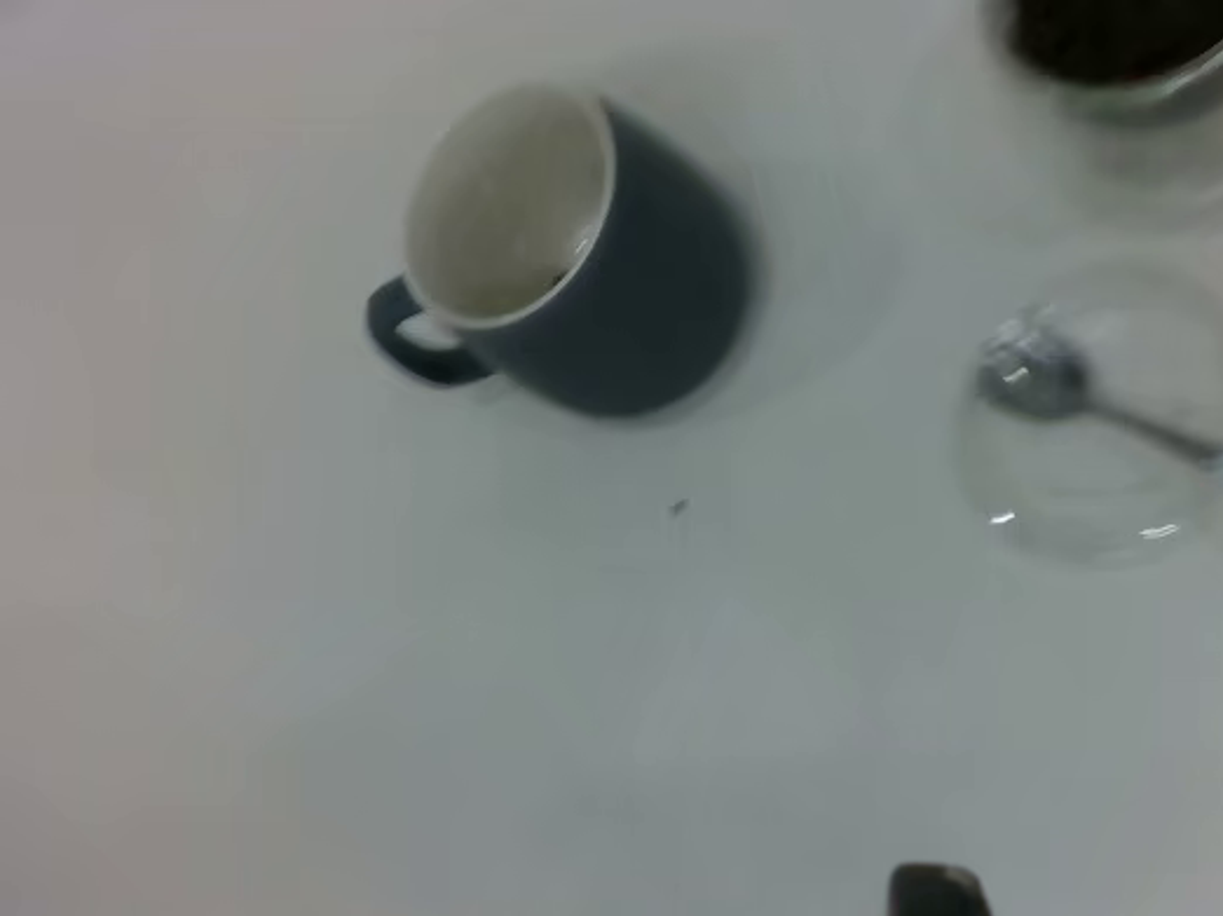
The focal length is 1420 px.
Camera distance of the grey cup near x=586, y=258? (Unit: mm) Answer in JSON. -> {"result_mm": 406}
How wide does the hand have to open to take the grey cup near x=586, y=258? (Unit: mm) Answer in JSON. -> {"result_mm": 114}
